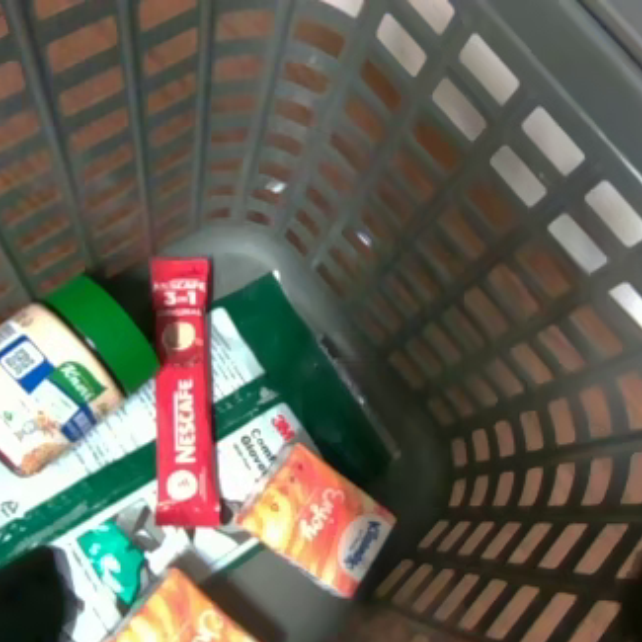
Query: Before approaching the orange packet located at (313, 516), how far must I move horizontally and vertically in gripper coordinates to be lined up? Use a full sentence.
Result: In the gripper's frame, pointing the fingers straight at the orange packet located at (313, 516) calls for a shift of 1.5 centimetres to the left and 15.6 centimetres down.
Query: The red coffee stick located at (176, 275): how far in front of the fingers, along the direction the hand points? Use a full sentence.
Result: The forward distance from the fingertips along the gripper's pointing direction to the red coffee stick located at (176, 275) is 29.3 centimetres.
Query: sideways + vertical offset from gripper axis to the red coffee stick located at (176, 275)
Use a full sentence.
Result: In gripper coordinates, pointing the fingers straight at the red coffee stick located at (176, 275) calls for a shift of 9.9 centimetres to the left and 5.3 centimetres down.
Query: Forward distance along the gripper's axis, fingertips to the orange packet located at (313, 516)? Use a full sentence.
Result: The gripper's remaining advance to be level with the orange packet located at (313, 516) is 20.0 centimetres.
